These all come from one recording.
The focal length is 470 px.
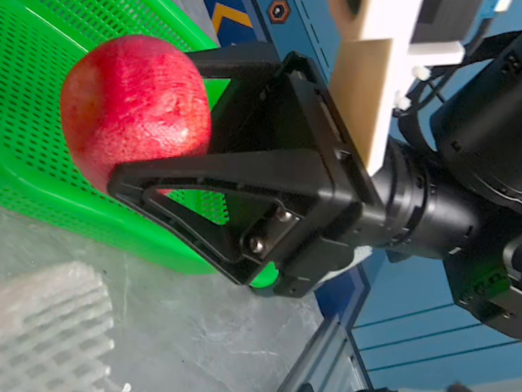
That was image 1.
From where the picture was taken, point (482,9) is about 17.2 centimeters away.
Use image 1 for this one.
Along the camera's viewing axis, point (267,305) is 66.6 centimeters out.
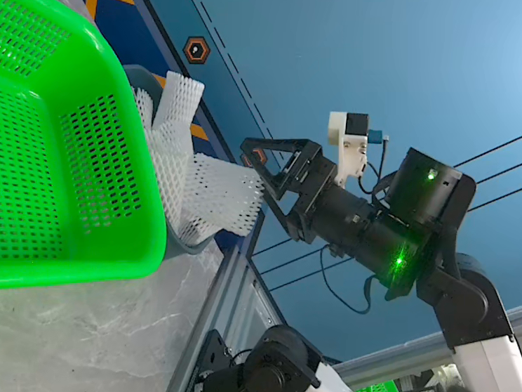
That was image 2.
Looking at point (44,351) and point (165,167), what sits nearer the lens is point (44,351).
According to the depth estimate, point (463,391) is 10.2 centimeters from the camera.
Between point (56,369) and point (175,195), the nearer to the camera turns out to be point (56,369).
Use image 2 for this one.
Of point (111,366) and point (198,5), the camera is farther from point (198,5).
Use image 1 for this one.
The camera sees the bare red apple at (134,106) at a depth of 16.4 centimeters.
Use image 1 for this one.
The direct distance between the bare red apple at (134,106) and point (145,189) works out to 3.0 centimeters.
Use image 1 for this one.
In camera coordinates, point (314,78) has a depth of 24.0 centimeters.
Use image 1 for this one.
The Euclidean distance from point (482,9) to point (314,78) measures 8.6 centimeters.
